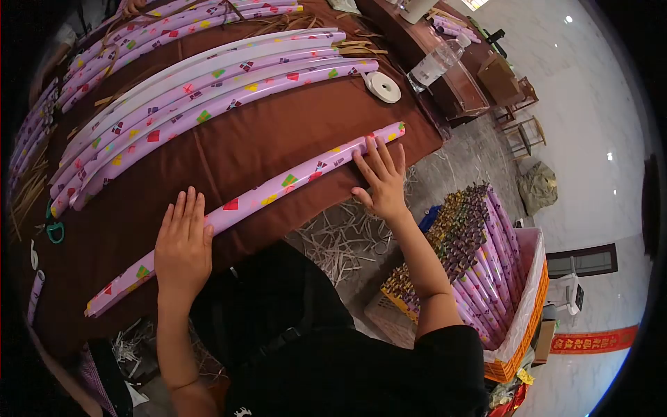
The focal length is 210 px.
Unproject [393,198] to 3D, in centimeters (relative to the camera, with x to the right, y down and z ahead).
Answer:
(10.9, -1.9, 37.6)

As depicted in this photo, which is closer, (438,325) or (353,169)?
(438,325)

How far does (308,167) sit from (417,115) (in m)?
0.336

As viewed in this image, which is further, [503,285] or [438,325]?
[503,285]

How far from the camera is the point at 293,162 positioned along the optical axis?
340 millimetres

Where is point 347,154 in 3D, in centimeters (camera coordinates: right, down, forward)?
(2.3, -9.0, 34.3)

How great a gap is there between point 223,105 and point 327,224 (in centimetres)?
91.8

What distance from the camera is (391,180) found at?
367mm

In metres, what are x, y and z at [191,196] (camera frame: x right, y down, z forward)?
(-0.197, -0.018, 0.250)

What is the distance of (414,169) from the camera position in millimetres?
1451

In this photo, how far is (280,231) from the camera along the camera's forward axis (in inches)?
12.42

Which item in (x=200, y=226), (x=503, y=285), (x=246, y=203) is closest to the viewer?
(x=200, y=226)

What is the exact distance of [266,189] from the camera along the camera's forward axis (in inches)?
11.30

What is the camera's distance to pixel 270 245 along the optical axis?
1.021 feet

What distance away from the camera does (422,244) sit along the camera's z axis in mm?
382

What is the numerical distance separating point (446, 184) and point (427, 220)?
440 millimetres

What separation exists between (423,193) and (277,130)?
54.15 inches

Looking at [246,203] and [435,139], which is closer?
[246,203]

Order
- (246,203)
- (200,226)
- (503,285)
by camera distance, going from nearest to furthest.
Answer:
(200,226) < (246,203) < (503,285)

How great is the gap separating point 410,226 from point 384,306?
0.906 meters

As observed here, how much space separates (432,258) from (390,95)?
364 millimetres

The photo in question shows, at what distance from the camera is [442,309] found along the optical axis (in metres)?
0.287

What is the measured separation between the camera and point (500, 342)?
0.549m
